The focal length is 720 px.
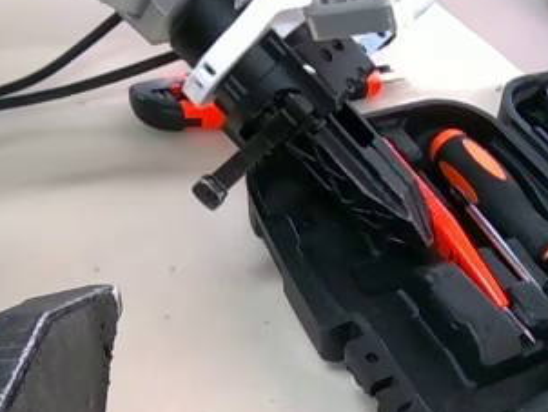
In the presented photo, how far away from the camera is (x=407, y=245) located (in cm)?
29.1

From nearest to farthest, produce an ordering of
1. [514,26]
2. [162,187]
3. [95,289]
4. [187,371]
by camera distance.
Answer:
[95,289] < [187,371] < [162,187] < [514,26]

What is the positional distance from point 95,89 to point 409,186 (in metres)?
0.18

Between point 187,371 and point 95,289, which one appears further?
point 187,371

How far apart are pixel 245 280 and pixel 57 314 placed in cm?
21.3

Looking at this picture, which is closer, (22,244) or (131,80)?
(22,244)

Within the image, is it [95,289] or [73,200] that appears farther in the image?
[73,200]

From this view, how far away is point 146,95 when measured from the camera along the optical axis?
353 mm

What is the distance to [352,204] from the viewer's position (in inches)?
11.53

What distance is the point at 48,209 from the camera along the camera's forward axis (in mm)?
314

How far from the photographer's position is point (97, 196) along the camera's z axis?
1.054 ft

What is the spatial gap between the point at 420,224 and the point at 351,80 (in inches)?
2.49

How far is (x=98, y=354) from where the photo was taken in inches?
3.61

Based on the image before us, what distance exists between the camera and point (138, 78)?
0.38 m

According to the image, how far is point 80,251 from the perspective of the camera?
11.71 inches

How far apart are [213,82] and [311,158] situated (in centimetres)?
5.3

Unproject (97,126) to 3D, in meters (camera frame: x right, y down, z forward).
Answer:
(-0.085, -0.038, 0.354)

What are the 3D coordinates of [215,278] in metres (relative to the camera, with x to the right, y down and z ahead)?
(-0.024, 0.030, 0.291)

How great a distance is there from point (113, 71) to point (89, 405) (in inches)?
12.19

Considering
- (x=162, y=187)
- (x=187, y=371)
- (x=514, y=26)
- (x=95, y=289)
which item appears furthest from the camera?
(x=514, y=26)

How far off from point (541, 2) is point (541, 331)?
27.0 centimetres

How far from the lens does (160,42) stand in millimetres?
301

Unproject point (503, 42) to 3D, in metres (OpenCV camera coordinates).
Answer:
(0.133, -0.094, 0.422)
